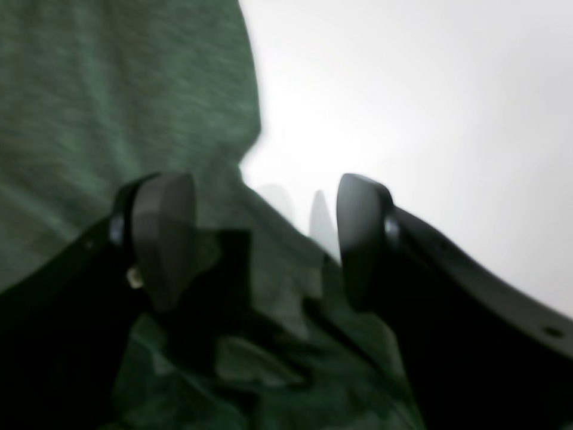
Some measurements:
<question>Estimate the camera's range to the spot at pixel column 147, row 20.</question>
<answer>14.1 cm, roughly.</answer>
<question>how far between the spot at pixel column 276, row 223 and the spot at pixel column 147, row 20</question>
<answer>approx 10.6 cm</answer>
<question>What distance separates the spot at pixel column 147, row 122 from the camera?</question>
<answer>Close to 14.3 cm.</answer>
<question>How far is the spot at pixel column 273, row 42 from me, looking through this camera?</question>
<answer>15.3 cm or so.</answer>
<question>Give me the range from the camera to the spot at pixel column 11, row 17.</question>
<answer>12.6 cm.</answer>
